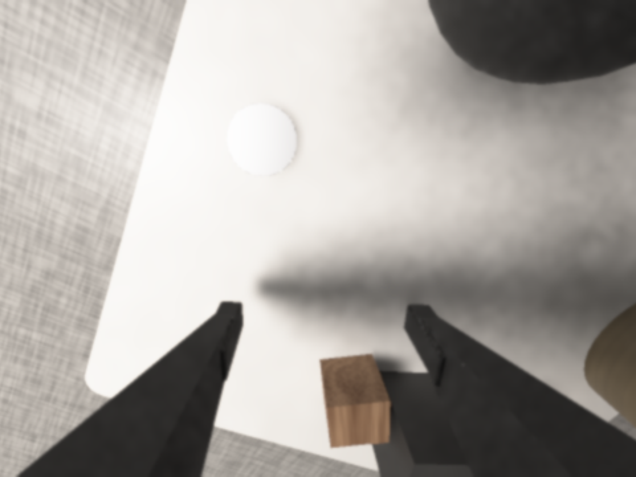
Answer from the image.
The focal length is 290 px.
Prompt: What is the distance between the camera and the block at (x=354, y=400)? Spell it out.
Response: Five inches

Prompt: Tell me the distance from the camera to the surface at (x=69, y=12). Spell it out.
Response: Three inches

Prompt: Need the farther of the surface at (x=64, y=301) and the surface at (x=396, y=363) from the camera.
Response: The surface at (x=396, y=363)

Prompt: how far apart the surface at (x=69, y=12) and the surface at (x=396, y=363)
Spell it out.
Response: Eight inches

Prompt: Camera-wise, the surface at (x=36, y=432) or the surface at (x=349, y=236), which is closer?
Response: The surface at (x=349, y=236)

